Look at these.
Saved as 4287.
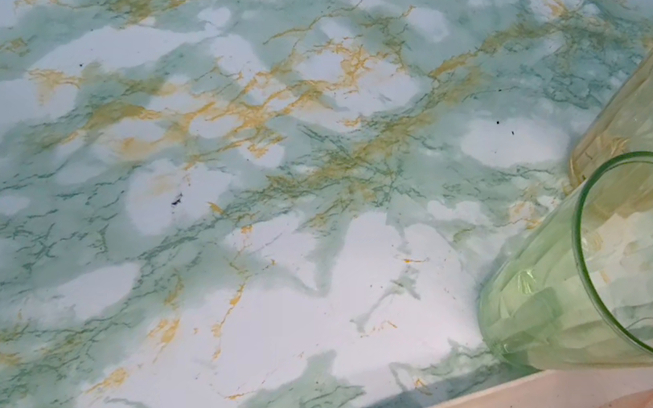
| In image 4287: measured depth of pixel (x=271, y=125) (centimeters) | 35.8 |
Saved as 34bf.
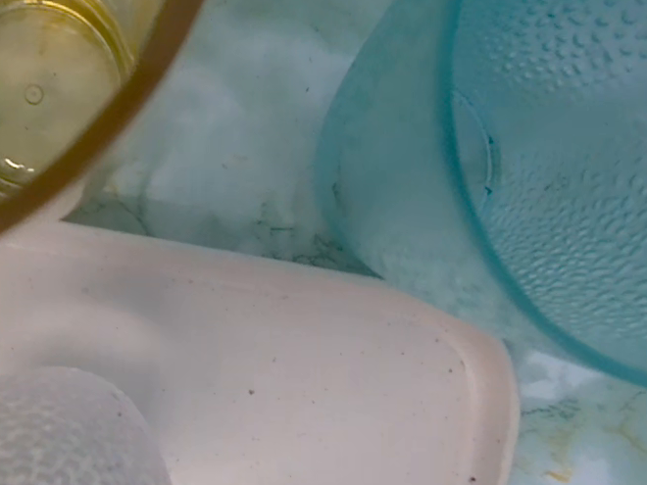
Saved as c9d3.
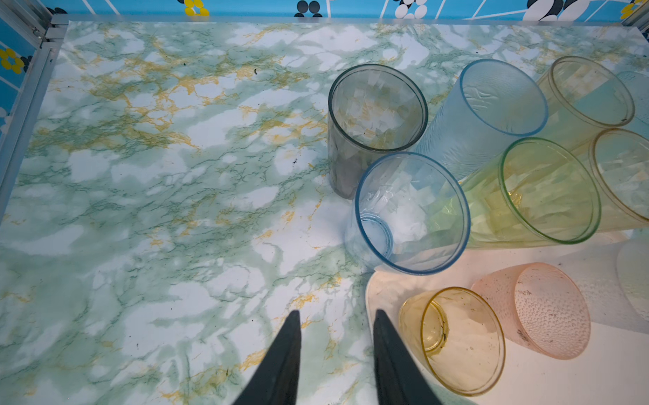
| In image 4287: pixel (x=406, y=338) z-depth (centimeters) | 31.8 |
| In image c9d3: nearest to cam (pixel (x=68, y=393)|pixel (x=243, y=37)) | pixel (x=68, y=393) |
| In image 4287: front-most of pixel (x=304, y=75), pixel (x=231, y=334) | pixel (x=231, y=334) |
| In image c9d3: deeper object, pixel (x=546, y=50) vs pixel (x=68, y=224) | pixel (x=546, y=50) |
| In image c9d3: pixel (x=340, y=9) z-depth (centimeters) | 42.4 |
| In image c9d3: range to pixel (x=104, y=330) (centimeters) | 25.4 |
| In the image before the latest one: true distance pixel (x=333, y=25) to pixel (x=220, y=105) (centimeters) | 4.0 |
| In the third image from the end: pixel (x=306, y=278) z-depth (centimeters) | 32.6 |
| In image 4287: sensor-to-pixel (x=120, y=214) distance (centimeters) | 32.9 |
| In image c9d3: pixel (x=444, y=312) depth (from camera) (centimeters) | 26.5 |
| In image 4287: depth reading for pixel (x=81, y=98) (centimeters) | 35.1 |
